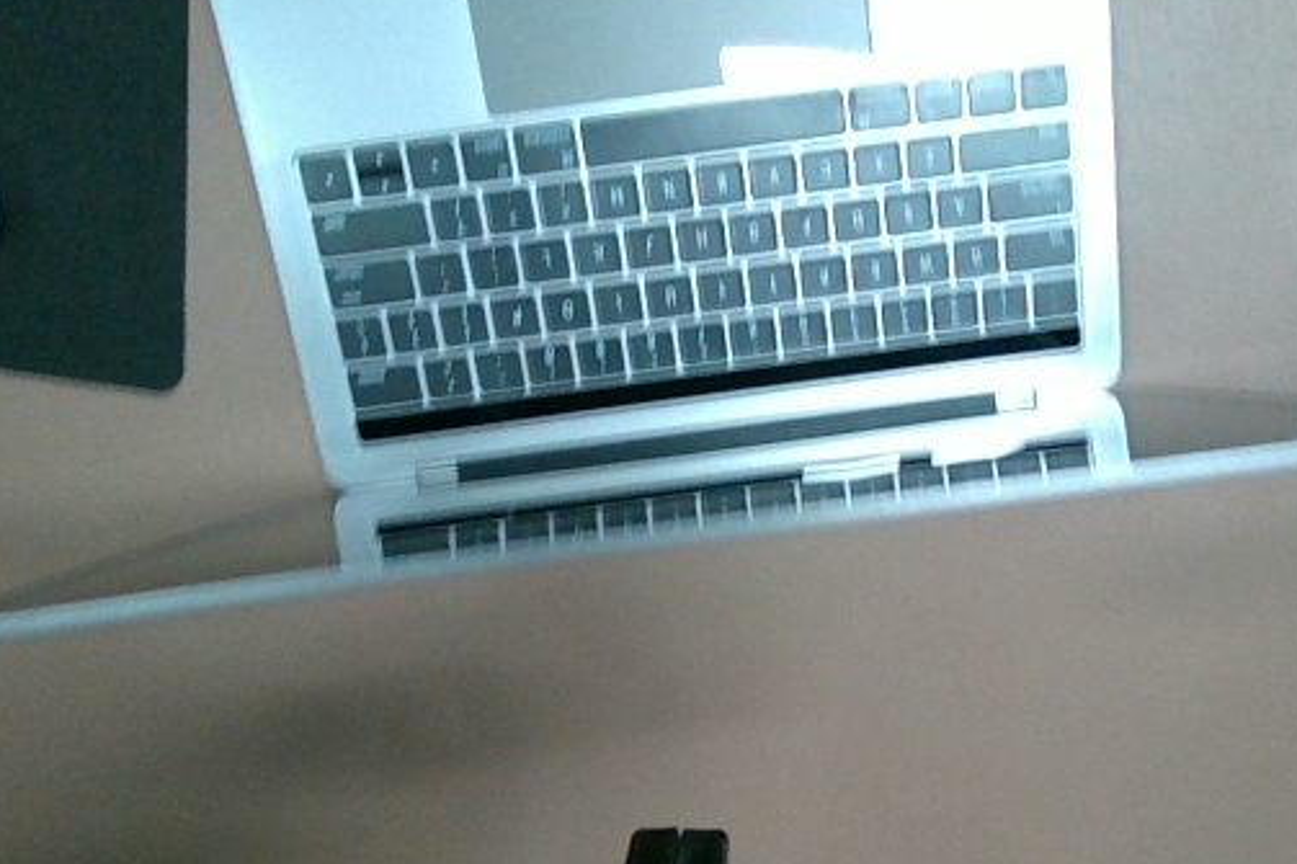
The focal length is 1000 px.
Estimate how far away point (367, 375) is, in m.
0.368
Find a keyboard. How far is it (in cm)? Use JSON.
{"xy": [805, 235], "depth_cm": 36.2}
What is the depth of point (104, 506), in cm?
38.1
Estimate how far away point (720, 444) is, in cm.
38.0
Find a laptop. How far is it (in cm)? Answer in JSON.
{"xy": [669, 189], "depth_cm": 35.5}
